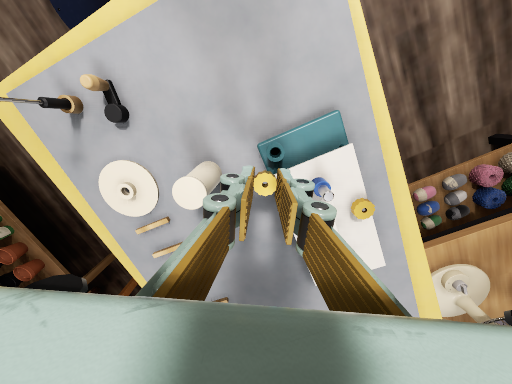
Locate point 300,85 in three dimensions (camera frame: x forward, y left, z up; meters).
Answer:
(0.256, -0.056, 0.134)

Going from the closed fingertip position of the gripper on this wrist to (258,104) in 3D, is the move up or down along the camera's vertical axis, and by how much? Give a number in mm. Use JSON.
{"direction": "up", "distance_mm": 111}

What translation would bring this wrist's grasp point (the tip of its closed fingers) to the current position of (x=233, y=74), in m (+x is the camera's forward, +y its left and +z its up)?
(0.055, 0.037, 0.144)

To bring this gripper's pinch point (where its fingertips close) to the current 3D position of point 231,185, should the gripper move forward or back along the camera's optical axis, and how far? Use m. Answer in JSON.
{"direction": "back", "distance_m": 0.040}

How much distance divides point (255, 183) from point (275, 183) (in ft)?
0.069

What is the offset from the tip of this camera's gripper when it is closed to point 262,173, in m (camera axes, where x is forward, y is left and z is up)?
(0.011, 0.003, 0.016)

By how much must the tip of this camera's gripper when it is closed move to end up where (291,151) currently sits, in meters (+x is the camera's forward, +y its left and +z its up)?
(0.069, -0.038, 0.050)

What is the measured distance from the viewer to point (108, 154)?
29.6 centimetres

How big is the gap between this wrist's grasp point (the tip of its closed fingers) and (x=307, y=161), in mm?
82

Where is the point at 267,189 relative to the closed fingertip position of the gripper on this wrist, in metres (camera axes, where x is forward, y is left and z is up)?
(0.016, -0.003, 0.000)

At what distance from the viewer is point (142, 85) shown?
0.263 meters

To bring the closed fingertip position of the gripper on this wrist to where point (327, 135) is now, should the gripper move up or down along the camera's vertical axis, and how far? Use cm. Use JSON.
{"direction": "up", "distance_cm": 6.9}

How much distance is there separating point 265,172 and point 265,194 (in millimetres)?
24

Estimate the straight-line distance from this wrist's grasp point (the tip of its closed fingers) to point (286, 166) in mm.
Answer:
88

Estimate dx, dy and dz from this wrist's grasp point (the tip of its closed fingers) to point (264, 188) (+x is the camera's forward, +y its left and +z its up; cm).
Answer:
(1.5, 0.0, 0.1)

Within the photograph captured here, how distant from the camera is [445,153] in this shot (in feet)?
3.476

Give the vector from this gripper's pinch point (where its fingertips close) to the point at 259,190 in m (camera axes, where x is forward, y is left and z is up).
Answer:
(0.016, 0.006, -0.001)

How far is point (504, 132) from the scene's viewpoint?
1015mm

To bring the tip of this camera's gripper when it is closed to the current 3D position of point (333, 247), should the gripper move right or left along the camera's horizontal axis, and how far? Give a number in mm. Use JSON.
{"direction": "right", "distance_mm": 26}
